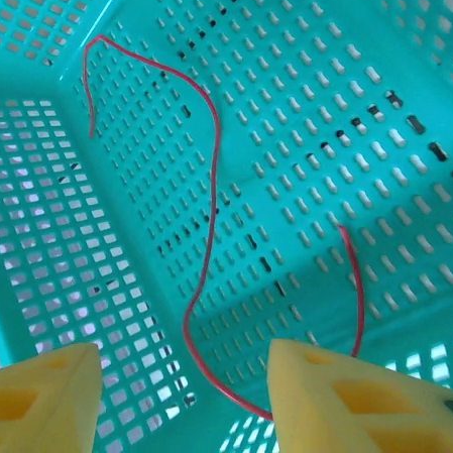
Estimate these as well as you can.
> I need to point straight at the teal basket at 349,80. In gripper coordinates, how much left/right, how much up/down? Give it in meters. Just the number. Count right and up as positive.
0.080, 0.046
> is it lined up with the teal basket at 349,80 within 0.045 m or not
No
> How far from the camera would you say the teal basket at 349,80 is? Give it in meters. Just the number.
0.188
